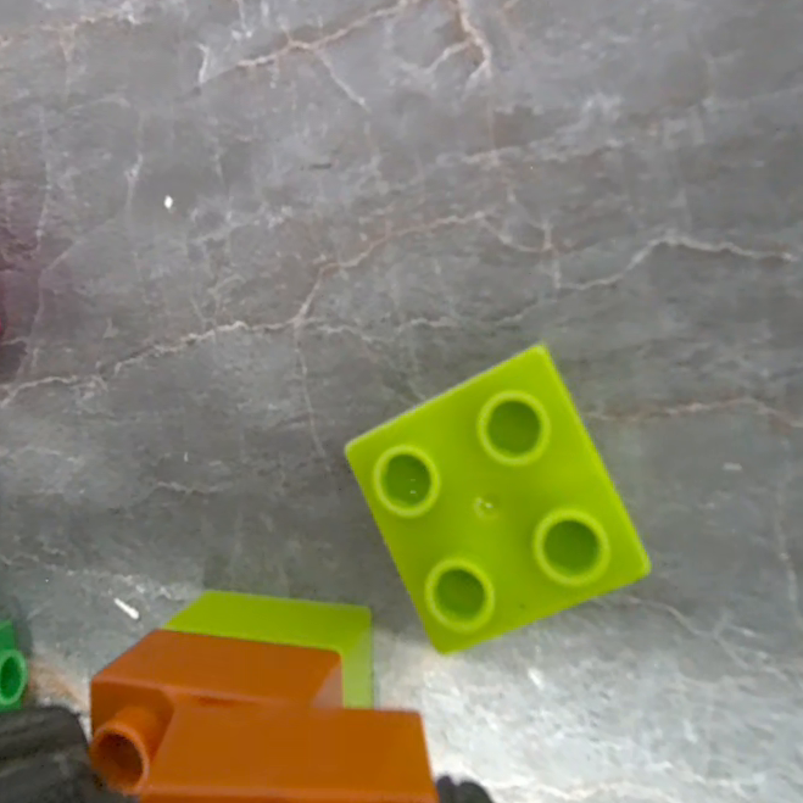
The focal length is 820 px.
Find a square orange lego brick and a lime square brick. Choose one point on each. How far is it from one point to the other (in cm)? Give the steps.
Square orange lego brick: at (288, 801), depth ≈ 8.4 cm
Lime square brick: at (498, 511), depth ≈ 11.4 cm
Difference in the image plane ≈ 3.7 cm
Depth difference = 11.4 - 8.4 = 3.0 cm
Distance = √(difference in the image plane² + depth difference²) = √(3.7² + 3.0²) = 4.8 cm
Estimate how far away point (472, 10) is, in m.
0.13
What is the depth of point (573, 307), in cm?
12.7
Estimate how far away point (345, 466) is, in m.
0.14
